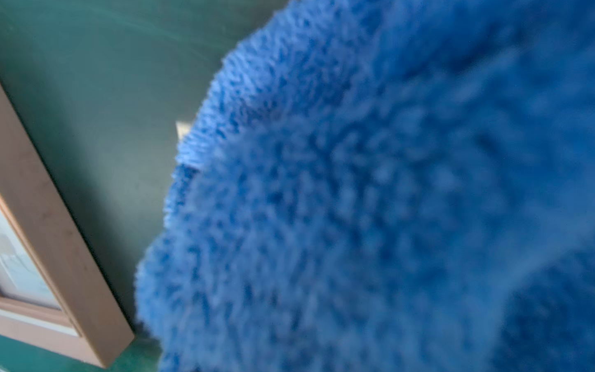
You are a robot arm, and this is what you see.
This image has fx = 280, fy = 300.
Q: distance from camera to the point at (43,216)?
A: About 14.5 cm.
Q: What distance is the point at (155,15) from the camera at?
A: About 9.1 cm.
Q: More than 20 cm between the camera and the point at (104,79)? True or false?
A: False.
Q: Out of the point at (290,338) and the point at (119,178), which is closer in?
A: The point at (290,338).
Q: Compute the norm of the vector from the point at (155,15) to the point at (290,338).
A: About 9.9 cm.
